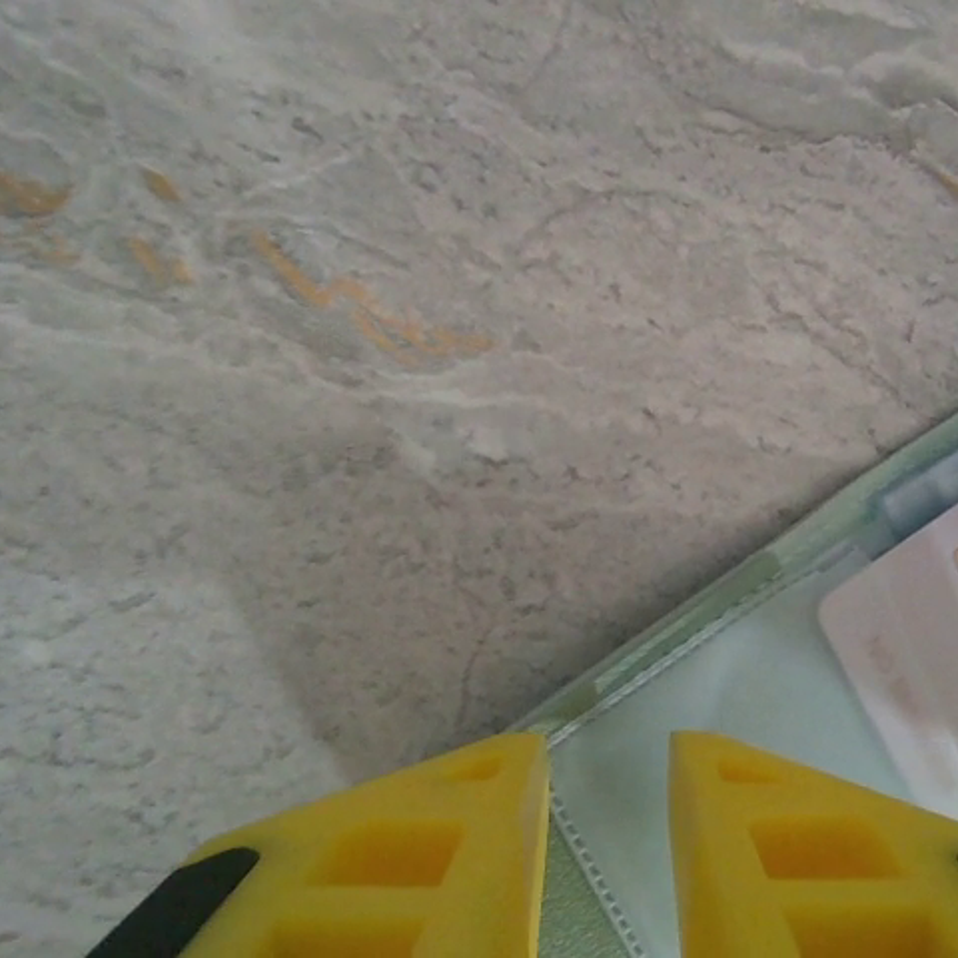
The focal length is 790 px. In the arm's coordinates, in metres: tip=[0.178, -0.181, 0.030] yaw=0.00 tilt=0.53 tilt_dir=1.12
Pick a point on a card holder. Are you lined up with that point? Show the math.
Card holder: at (739, 663)
Spot straight below the gripper: (582, 740)
Gap right in the picture ≈ 0.022 m
Gap up in the picture ≈ 0.010 m
Picture right, in the arm's axes = (cos(yaw), sin(yaw)) = (cos(0.00), sin(0.00)) = (1.000, 0.000)
Picture up, in the arm's axes = (-sin(yaw), cos(yaw)) = (0.000, 1.000)
Move = gap right × picture right + gap up × picture up = 0.022 × (1.000, 0.000) + 0.010 × (0.000, 1.000) = (0.022, 0.010) m
Target = tip + move = (0.178, -0.181) + (0.022, 0.010) = (0.200, -0.171) m
Length of the move = √(0.022² + 0.010²) = 0.024 m
Lined up (within 0.02 m)? 0.024 ≥ 0.02, so no
